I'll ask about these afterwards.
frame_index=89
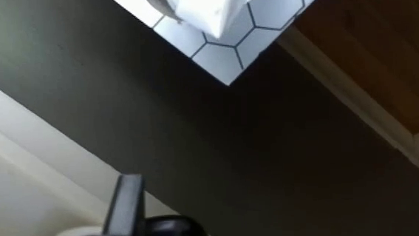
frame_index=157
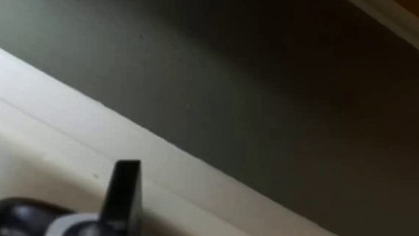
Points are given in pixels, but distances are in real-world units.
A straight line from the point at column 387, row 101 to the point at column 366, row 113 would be 8.9 centimeters long.
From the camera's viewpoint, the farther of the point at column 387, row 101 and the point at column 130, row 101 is the point at column 387, row 101.
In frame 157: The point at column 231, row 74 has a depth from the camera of 40.0 centimeters.
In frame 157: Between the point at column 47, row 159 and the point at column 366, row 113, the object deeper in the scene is the point at column 366, row 113.
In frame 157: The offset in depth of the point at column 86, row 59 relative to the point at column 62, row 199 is 13.1 centimeters.
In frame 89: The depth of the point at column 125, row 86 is 44.8 centimeters.
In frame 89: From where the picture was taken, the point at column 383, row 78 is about 121.5 centimeters away.
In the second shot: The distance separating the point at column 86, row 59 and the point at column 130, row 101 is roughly 3.5 centimeters.
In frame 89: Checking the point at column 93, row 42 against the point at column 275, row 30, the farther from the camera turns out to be the point at column 93, row 42.
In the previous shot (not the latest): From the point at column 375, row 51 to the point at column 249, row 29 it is 97.9 centimeters.
